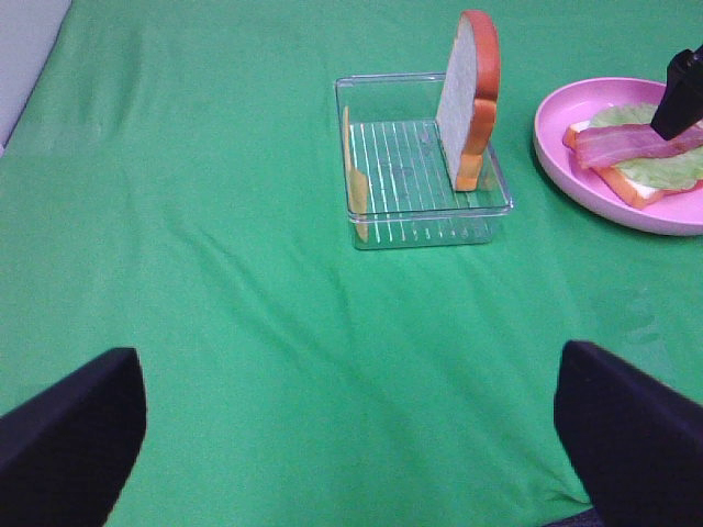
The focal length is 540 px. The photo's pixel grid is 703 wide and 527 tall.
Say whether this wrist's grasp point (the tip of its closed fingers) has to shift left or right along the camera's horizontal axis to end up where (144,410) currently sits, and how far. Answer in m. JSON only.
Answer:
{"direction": "left", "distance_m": 0.046}

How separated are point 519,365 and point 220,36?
1.715ft

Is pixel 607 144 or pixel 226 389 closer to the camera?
pixel 226 389

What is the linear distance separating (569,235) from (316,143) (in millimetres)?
255

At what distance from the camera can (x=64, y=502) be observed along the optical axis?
0.09m

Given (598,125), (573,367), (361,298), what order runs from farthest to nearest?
(598,125) > (361,298) > (573,367)

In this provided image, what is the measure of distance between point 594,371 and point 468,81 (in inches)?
14.93

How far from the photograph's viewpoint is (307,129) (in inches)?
22.15

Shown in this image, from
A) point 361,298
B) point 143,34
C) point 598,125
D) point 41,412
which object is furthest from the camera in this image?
point 143,34

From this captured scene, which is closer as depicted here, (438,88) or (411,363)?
(411,363)

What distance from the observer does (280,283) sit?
437 mm

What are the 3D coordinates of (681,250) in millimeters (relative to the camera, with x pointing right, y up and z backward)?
(282, -10, -465)

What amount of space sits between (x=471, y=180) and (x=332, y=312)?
181 mm

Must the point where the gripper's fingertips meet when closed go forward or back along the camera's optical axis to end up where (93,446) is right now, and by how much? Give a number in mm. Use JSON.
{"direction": "back", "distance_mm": 22}

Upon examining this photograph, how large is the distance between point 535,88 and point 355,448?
45.2cm

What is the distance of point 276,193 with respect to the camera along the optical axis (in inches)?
19.76

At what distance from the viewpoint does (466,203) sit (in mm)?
497

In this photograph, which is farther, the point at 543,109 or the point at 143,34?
the point at 143,34

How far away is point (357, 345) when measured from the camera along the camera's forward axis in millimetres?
403

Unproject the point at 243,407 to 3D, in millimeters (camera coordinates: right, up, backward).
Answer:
(-72, -115, -371)

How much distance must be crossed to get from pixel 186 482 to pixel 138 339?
0.11 metres

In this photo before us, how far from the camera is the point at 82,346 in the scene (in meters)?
0.40

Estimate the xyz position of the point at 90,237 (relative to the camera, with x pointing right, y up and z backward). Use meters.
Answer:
(-0.220, 0.002, -0.465)

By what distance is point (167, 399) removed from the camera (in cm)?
37.4

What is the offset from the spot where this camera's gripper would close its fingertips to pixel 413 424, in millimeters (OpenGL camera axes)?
(43, -92, -245)

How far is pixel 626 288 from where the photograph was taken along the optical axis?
44.0cm

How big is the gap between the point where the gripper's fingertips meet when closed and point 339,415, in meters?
0.26
